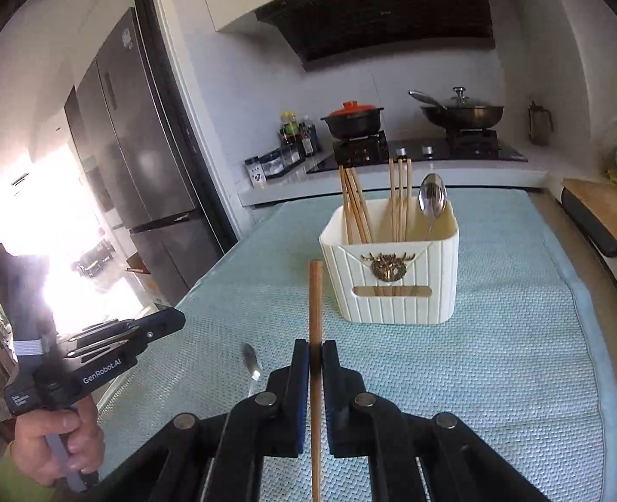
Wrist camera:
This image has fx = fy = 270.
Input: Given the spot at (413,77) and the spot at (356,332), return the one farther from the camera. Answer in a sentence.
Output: Between the spot at (413,77) and the spot at (356,332), the one lying at greater depth is the spot at (413,77).
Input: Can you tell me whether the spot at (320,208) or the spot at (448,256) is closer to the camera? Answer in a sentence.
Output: Of the spot at (320,208) and the spot at (448,256), the one in front from the camera's view is the spot at (448,256).
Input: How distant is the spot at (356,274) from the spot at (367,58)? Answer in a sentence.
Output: Measured in 3D, the distance from the spot at (367,58) to the spot at (356,274) is 1.149 m.
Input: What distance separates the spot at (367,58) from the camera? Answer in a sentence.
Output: Relative to the camera, the spot at (367,58) sits at a depth of 0.957 m.
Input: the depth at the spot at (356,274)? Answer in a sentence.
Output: The depth of the spot at (356,274) is 0.297 m.
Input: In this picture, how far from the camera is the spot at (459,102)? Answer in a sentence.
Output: The camera is separated from the spot at (459,102) by 0.663 m.
